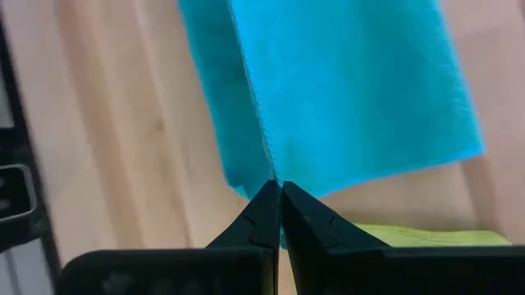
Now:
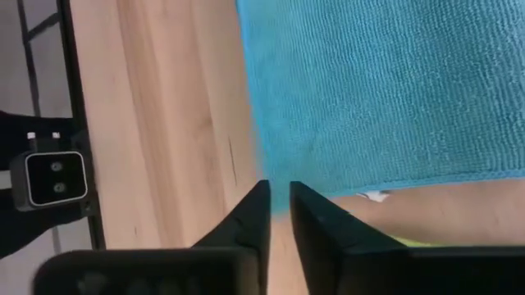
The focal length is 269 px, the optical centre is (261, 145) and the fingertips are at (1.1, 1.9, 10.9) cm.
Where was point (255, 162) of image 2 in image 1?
[213, 163]
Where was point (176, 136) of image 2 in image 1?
[130, 141]
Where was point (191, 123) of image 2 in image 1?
[144, 124]
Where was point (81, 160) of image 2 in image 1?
[25, 173]
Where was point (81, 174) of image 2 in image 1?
[27, 188]
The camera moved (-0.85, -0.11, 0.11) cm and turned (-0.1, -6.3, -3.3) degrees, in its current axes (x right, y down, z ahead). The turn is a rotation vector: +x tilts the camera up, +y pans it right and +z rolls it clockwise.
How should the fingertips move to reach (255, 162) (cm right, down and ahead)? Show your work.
Match in image 1: (213, 163)
Lens distortion: small
Without the rotation = (213, 163) rotated by (0.1, 6.3, 3.3) degrees = (242, 160)
Disparity in x = 242 - 255 = -13 px
Pixels from centre = 242 - 261 = -19 px
Depth = (focal length * move right - pixels from centre * move ahead) / disparity = (269 * (-0.85) - (-19) * 0.11) / (-13) = (-228.65 - (-2.09)) / (-13) = -226.56 / (-13) = 17.4 cm
Right of the camera = (x - centre x) * depth / focal length = (255 - 261) * 17.4 / 269 = -0.4 cm
Down from the camera = (y - centre y) * depth / focal length = (162 - 145) * 17.4 / 269 = 1.1 cm
From the fingertips = (right, down, depth) - fingertips = (-0.4, 1.1, 17.4) - (1.1, 1.9, 10.9) = (-1.5, -0.8, 6.5) cm
Between the fingers? no
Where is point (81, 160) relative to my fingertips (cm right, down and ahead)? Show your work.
Match in image 1: (25, 173)
Lens distortion: small
Without the rotation = (25, 173) rotated by (0.1, 6.3, 3.3) degrees = (72, 159)
Disparity in x = 72 - 81 = -9 px, too small to triangulate
Depth by eye: about 24.2 cm
Right of the camera: about -16.4 cm
Down from the camera: about 1.3 cm
From the fingertips = (right, down, depth) - fingertips = (-16.4, 1.3, 24.2) - (1.1, 1.9, 10.9) = (-17.5, -0.6, 13.3) cm
Between the fingers? no
